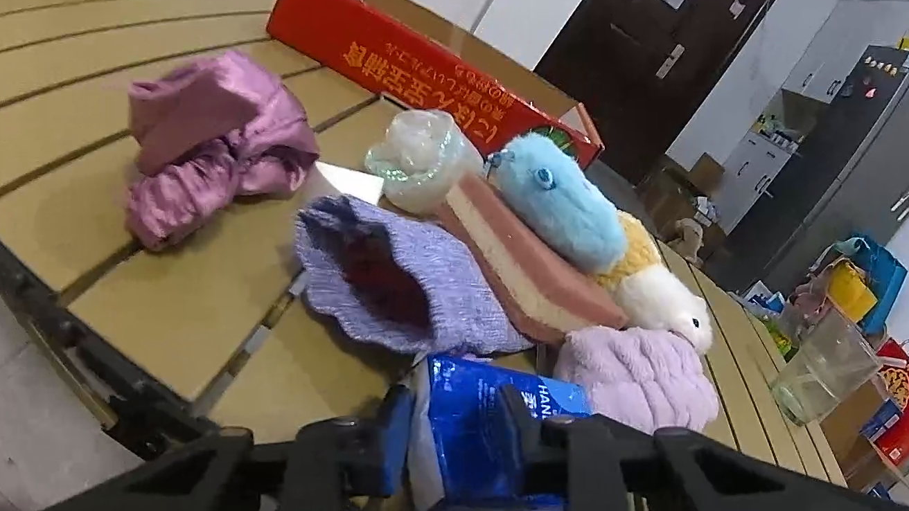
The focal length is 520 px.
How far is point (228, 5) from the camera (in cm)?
44.4
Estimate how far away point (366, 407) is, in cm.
17.2
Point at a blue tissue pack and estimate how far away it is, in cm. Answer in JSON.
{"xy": [461, 459], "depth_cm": 13.9}
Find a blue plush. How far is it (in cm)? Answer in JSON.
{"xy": [538, 181], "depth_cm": 24.6}
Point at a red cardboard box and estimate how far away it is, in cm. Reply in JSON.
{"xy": [392, 46], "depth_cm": 41.9}
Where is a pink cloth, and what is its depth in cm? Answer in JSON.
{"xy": [642, 377], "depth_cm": 22.5}
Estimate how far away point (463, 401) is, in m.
0.148
